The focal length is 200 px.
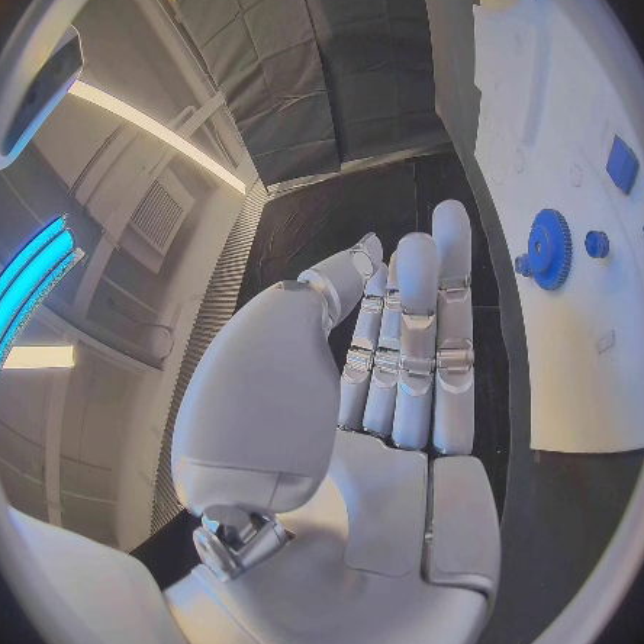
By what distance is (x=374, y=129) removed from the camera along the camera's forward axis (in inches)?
35.42

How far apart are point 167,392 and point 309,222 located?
1384 millimetres

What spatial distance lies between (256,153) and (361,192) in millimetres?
777

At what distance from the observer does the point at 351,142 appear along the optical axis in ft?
3.291

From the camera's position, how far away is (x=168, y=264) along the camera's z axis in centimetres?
159.7

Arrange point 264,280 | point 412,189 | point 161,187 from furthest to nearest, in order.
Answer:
point 161,187
point 264,280
point 412,189

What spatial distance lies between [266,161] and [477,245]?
1.349m

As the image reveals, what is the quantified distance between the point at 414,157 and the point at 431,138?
14.5 cm

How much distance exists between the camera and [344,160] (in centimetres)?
111.5

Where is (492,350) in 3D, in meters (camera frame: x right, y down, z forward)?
(0.614, 0.086, 0.551)

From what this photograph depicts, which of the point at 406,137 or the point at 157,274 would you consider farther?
the point at 157,274

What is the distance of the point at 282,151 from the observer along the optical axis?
110.3 cm

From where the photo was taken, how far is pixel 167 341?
1301mm

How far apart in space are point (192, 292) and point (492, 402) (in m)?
1.972

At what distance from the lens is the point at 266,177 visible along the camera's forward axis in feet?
4.268

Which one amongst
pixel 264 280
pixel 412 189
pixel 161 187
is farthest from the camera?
pixel 161 187

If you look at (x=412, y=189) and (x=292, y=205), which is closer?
(x=412, y=189)

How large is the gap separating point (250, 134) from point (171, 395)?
4.992 feet

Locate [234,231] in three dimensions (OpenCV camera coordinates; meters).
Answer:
(-0.750, -0.617, 1.517)

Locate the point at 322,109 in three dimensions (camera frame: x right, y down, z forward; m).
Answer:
(0.002, -0.929, 0.835)

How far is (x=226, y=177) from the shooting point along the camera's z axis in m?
1.509

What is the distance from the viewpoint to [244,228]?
4.765 ft

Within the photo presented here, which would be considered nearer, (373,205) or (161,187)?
(373,205)
